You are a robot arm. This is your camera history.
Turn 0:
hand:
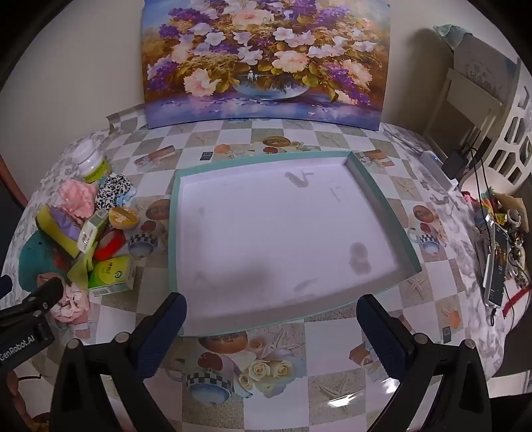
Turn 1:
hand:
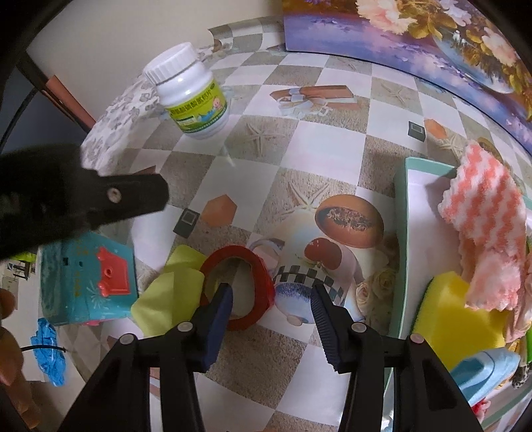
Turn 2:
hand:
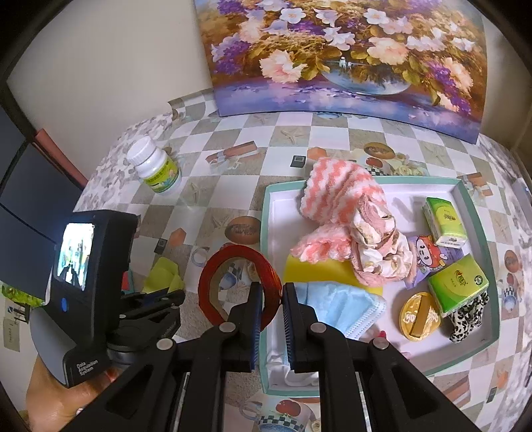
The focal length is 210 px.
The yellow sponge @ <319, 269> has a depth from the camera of 18.4 centimetres.
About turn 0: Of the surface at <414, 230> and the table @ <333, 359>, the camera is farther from the surface at <414, 230>.
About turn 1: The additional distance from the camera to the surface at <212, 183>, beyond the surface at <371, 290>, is 5.2 centimetres.
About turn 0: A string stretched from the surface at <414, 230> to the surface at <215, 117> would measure 47.4 centimetres.
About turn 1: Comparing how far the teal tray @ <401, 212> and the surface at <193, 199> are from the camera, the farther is the surface at <193, 199>.
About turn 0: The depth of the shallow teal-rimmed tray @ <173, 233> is 22.9 centimetres.
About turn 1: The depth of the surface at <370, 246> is 13.4 centimetres.
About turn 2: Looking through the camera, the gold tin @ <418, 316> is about 15.4 centimetres away.
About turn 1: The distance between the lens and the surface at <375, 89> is 17.7 centimetres.
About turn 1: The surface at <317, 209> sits 15.0 centimetres from the camera.
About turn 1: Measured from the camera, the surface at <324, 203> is 15.0 centimetres away.
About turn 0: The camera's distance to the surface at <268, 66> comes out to 33.3 centimetres.
